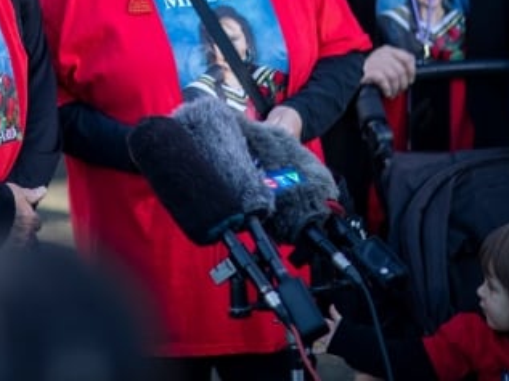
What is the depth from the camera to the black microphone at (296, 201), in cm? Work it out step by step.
Opposite edges: (252, 121), (345, 279)
True size parallel to the image plane ≈ 35.8 cm
Apparent size = √((345 - 252)² + (279 - 121)²) = 183 px
Focal length ≈ 3260 px
Depth = focal length · true size / apparent size = 3260 · 35.8 / 183 = 637.7 cm
